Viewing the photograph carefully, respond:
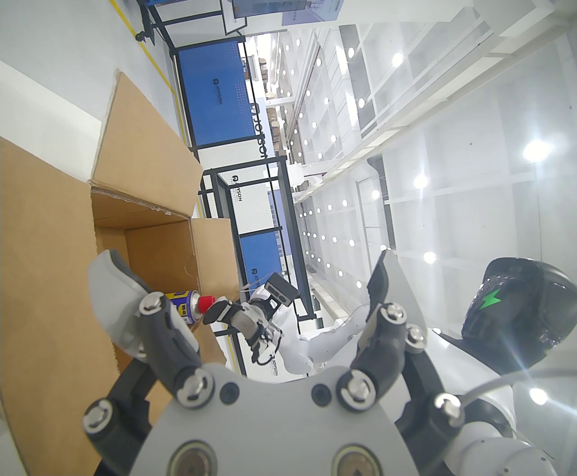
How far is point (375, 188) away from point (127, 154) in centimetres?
531.2

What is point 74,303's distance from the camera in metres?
0.155

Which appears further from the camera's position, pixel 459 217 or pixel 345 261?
pixel 345 261

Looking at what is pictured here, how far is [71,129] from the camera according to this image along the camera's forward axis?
0.366 meters

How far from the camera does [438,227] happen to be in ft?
12.376

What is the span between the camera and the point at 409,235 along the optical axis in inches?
167.96

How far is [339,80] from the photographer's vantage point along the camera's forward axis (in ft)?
14.586

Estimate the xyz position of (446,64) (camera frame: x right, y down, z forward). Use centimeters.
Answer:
(262.8, -272.8, 304.4)

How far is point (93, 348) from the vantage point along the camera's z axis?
0.544 ft

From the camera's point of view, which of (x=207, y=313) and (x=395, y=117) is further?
(x=395, y=117)

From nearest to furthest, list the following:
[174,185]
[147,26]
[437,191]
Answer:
[174,185] < [147,26] < [437,191]

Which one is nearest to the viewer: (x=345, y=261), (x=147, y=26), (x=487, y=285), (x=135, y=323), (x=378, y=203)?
(x=135, y=323)

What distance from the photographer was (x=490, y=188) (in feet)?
9.981

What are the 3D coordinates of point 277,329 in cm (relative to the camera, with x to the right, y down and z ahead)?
(0.4, 20.3, 50.1)

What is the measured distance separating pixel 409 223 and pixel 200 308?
4761 mm

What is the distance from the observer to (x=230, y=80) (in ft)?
10.083

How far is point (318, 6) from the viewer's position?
256.5cm

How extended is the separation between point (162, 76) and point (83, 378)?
3.506 metres

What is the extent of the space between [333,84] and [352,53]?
64.1cm

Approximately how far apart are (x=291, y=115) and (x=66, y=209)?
20.618 feet

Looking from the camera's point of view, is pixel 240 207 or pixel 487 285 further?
pixel 240 207

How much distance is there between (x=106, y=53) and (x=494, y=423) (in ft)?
8.485

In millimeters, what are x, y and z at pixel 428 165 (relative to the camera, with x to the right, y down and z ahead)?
(2762, -1390, 3791)
